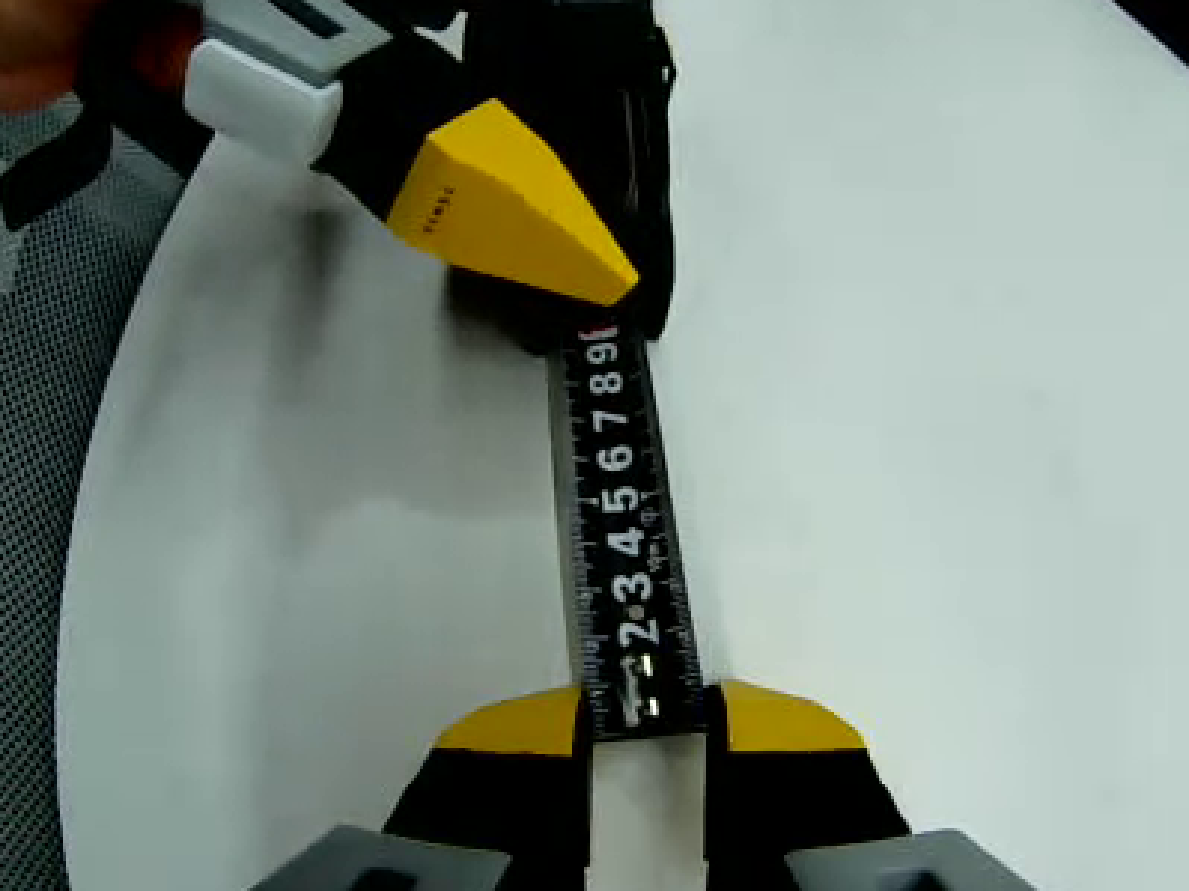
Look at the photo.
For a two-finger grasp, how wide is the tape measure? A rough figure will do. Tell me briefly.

The tape measure: about 2 cm.

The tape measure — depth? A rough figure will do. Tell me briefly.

Estimated at 11 cm.

